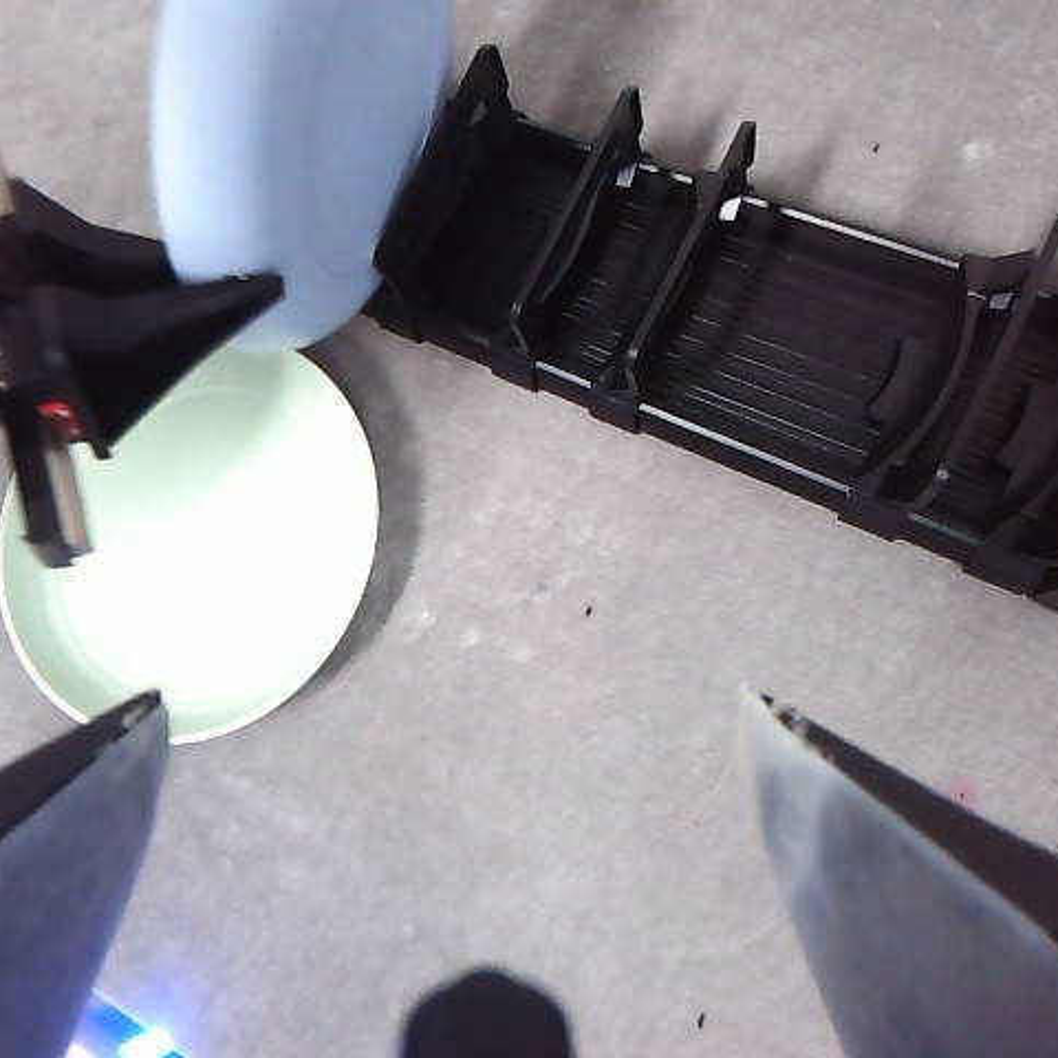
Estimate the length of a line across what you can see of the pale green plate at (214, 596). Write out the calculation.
Physical size ≈ 19.7 cm
Opposite edges: (30, 674), (367, 449)
Size in the image = √((367 - 30)² + (674 - 449)²) = 405 px
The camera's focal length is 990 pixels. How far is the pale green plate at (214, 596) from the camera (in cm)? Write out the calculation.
Depth = focal length · physical size / size in the image = 990 · 19.7 / 405 = 48.2 cm
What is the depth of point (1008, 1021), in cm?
8.3
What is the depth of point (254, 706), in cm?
45.1
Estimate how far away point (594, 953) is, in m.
0.40
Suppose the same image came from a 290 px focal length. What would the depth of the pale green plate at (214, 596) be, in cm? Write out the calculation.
Depth = focal length · physical size / size in the image = 290 · 19.7 / 405 = 14.1 cm
